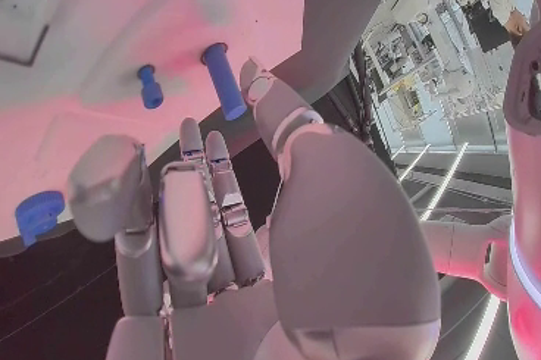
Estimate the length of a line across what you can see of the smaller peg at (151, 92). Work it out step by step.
True size ≈ 2.4 cm
Endpoints: (146, 65), (154, 108)
Size in pixels = √((154 − 146)² + (108 − 65)²) = 44 px
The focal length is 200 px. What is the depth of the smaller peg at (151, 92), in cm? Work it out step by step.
Distance = focal length × true size ÷ size in pixels = 200 × 2.4 ÷ 44 = 10.9 cm
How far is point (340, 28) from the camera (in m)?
0.24
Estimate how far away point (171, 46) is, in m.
0.11
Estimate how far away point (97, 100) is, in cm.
9.8
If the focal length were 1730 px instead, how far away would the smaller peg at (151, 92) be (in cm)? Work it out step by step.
Distance = focal length × true size ÷ size in pixels = 1730 × 2.4 ÷ 44 = 94.4 cm
